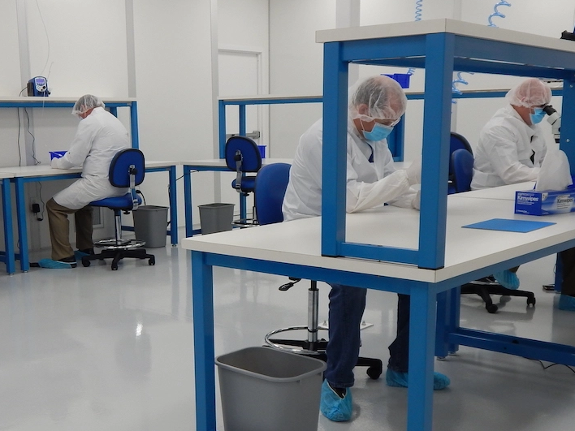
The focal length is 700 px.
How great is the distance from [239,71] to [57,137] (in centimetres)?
254

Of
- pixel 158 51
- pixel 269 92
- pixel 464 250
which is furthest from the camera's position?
pixel 269 92

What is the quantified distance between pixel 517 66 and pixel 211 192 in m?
5.16

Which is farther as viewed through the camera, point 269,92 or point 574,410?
point 269,92

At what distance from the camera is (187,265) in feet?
16.3

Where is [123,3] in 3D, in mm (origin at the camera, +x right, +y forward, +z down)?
(-1497, 6242, -1932)

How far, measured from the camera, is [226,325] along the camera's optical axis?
3.54 m

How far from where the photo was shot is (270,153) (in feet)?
27.0

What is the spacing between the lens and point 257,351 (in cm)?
214

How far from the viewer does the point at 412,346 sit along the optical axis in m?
1.68

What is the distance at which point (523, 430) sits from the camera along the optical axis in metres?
2.42

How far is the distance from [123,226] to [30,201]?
2.68 ft

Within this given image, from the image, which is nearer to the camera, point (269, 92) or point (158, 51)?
point (158, 51)

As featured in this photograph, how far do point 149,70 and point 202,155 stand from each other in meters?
1.11

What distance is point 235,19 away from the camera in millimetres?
7513

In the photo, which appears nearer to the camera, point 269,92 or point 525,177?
point 525,177

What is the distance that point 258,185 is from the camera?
2845mm

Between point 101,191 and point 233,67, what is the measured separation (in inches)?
124

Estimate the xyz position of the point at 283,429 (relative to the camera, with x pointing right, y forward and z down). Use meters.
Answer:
(-0.01, 1.88, 0.58)

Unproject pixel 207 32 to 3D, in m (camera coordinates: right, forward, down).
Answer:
(-0.82, 7.07, -1.87)

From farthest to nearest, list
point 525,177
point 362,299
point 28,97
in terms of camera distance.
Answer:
point 28,97
point 525,177
point 362,299

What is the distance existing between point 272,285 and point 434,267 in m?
2.94

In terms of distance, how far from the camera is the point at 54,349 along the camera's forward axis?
3165 millimetres
